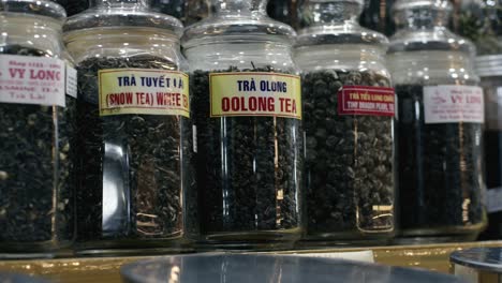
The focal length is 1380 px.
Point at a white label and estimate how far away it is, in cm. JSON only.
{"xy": [454, 104], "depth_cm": 168.5}
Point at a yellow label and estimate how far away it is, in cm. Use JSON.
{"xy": [144, 92], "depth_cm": 141.6}
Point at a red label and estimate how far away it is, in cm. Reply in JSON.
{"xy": [366, 101], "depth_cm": 159.5}
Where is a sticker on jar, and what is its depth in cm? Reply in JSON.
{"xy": [255, 94], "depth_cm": 148.0}
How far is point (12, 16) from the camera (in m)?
1.386
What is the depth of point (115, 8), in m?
1.490
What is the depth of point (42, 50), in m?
1.380
